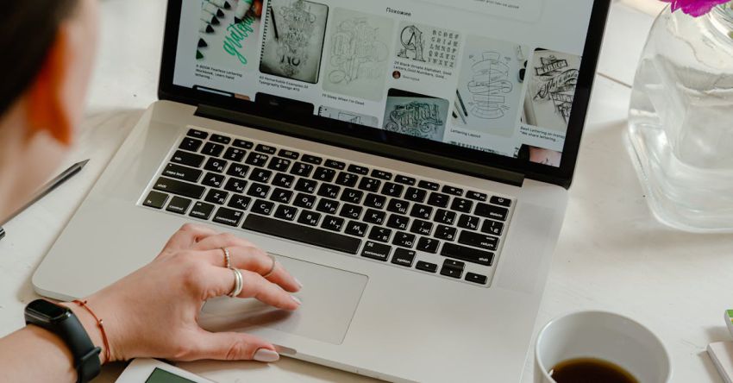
Prompt: What's the camera depth reading for pixel [576, 200], in mm? Leave out the unit.
Response: 1093

Prompt: From the camera, how far is the trackpad, in mm? Leave out the unit.
Response: 962

Prompt: What's the distance from my viewpoint to the keyboard key @ [302, 234], in mm? Leave out the unit.
Response: 1020

Prompt: depth from camera for pixel [615, 257]
(in mm) Leave out the unit.
Response: 1039

Prompt: Along the viewing direction, how far away is the laptop hinge, in mm? Leave out the unit.
Response: 1092

Prompt: Estimate the camera's range to the laptop keyboard. (in mm) Leave out the unit.
Response: 1040

